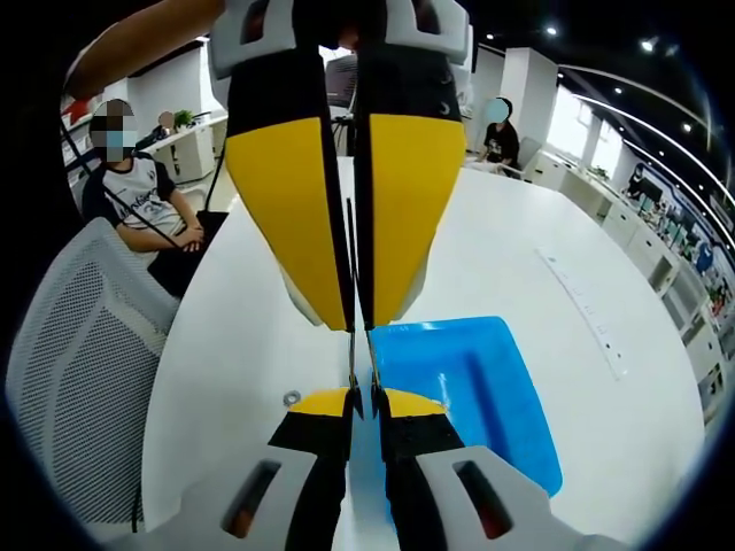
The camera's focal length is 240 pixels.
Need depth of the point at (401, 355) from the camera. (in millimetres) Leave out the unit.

203

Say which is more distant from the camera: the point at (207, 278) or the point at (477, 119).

point at (477, 119)

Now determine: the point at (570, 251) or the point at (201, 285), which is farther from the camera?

point at (570, 251)

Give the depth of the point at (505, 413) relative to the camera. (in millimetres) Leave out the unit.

162

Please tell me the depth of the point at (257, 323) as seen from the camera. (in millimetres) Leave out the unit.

231

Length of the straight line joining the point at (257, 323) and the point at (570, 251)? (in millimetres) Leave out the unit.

599

